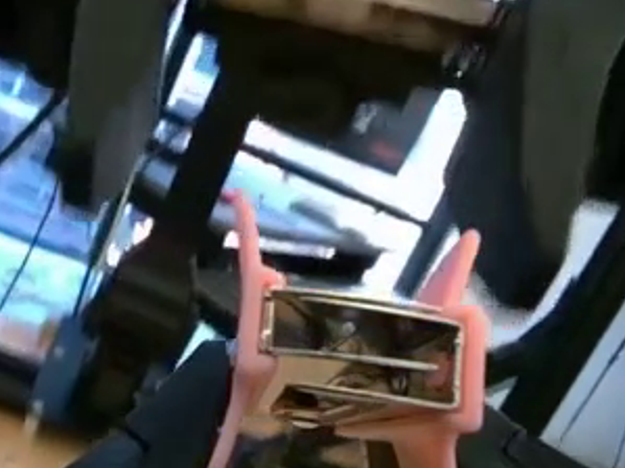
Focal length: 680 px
How far does the surface at (469, 354) lie from the point of view of this shot?
About 2.6 inches from the camera.
Estimate the extra distance from the camera to the surface at (550, 341) compared with the surface at (61, 435).
The surface at (550, 341) is 3.3 inches farther back.
Quick one: how much further out is the surface at (615, 387) than the surface at (17, 427)?
by 121.1 inches
How much distance separates the camera from the surface at (621, 147)?
Approximately 6.3 inches.
What's the distance to the surface at (76, 406) from the camera position?
21.8 inches from the camera.
